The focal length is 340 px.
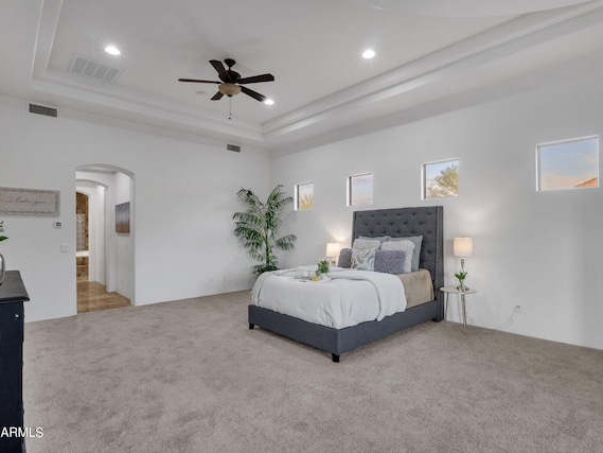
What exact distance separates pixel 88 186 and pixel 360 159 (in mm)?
6948

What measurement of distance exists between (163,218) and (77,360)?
10.3ft

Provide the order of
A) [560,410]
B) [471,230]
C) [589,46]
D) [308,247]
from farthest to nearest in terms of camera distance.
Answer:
[308,247], [471,230], [589,46], [560,410]

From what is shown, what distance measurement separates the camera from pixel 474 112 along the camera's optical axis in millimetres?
4479

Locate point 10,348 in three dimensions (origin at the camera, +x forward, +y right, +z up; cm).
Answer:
(164, -138, -58)

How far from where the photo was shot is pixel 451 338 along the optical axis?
3.97 meters

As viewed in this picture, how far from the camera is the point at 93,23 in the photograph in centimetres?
347

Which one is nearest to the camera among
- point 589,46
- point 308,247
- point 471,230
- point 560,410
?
point 560,410

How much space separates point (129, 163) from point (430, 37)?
16.0 ft

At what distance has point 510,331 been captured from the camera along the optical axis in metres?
4.14

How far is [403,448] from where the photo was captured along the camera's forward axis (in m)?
2.00

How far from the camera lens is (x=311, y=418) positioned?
7.62 feet

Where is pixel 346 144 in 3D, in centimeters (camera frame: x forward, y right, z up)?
(617, 81, 147)

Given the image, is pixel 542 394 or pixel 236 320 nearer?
pixel 542 394

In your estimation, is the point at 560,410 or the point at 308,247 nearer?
the point at 560,410

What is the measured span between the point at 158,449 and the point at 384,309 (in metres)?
2.49

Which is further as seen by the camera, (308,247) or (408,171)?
(308,247)

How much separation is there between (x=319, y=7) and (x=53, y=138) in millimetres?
4324

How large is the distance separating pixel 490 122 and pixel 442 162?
792mm

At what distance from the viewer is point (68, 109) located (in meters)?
5.18

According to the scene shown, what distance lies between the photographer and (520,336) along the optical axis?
399 cm

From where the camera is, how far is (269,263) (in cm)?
703

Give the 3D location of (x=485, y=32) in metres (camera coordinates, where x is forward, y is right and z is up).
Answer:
(3.65, 1.99, 2.09)
